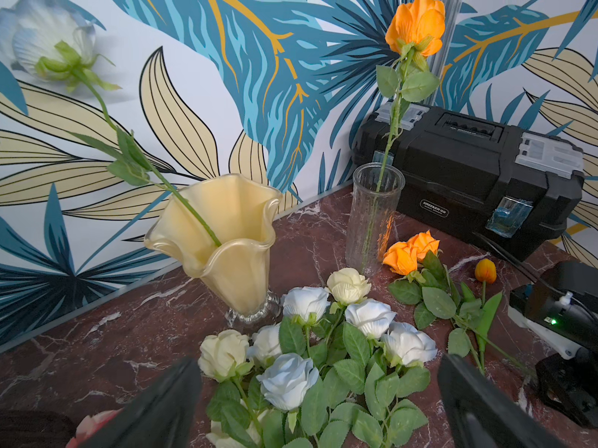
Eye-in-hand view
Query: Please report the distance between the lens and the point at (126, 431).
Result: 6.5 cm
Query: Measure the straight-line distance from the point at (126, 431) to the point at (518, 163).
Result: 57.5 cm
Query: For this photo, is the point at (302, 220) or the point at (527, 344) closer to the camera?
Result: The point at (527, 344)
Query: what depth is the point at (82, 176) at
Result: 40.2 cm
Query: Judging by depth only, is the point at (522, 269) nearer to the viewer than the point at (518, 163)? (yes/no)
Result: No
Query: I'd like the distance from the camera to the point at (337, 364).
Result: 33.7 cm
